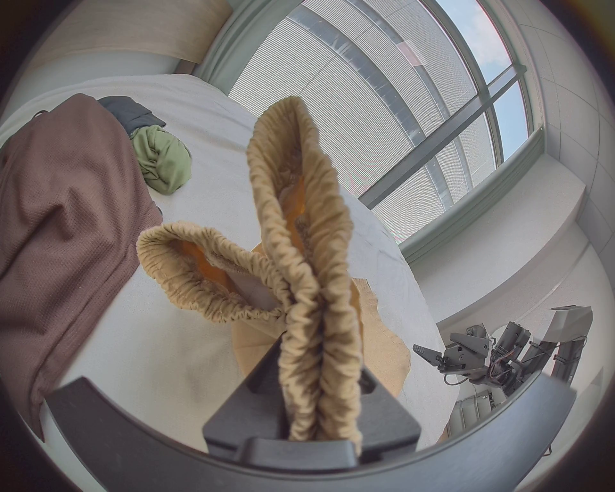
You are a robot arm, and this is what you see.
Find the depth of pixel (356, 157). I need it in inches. 46.8
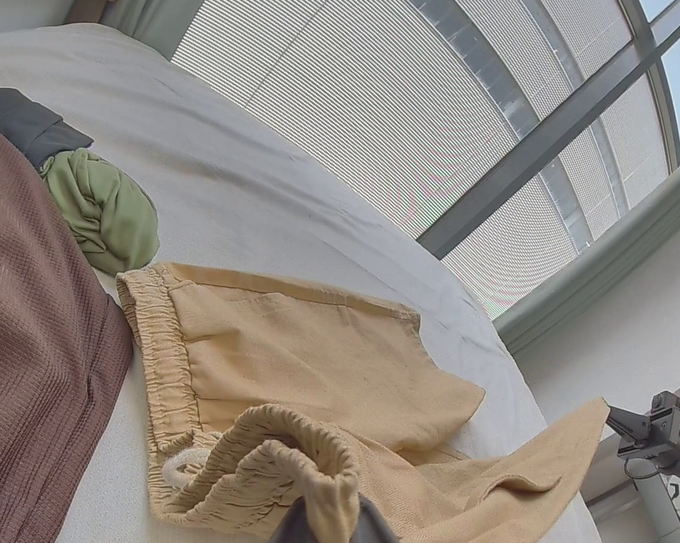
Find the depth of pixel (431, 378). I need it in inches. 16.8
